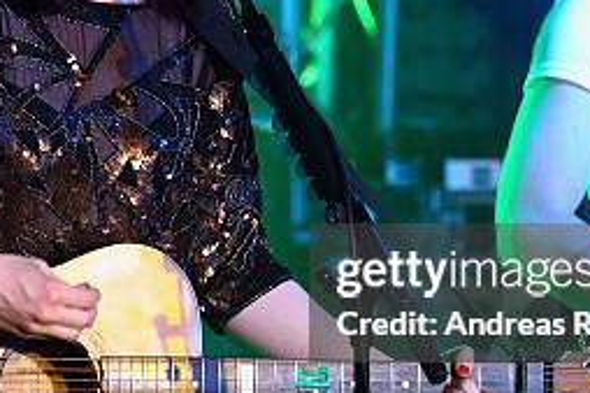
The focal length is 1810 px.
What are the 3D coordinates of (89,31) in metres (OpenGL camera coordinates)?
(-0.32, 0.26, -2.80)

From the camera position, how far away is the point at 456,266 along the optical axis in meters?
4.24

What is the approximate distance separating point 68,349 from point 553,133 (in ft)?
4.12

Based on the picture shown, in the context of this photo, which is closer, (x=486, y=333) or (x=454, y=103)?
(x=486, y=333)

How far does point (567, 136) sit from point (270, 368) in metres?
1.03

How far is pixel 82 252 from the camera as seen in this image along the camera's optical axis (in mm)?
2732

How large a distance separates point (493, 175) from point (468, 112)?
512 millimetres

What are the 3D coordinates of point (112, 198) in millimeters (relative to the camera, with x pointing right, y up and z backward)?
(-277, -4, -2742)

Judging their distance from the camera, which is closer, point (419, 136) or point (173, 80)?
point (173, 80)

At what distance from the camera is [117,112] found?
9.08 ft

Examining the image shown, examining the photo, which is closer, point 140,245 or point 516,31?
point 140,245

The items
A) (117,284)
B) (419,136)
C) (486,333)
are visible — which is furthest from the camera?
(419,136)

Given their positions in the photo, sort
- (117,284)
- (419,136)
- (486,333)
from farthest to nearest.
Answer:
(419,136), (486,333), (117,284)

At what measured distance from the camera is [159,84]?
281cm

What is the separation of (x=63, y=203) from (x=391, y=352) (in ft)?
1.82

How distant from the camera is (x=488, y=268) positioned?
4.16m

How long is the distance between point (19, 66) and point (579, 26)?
1339mm

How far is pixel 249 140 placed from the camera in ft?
9.51

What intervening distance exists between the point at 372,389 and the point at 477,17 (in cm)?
319

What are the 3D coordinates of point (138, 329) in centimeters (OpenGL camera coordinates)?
(-24, -20, -273)

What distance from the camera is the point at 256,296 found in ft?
9.47

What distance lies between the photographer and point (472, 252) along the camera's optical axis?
4.80 m

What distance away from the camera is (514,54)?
18.6 feet
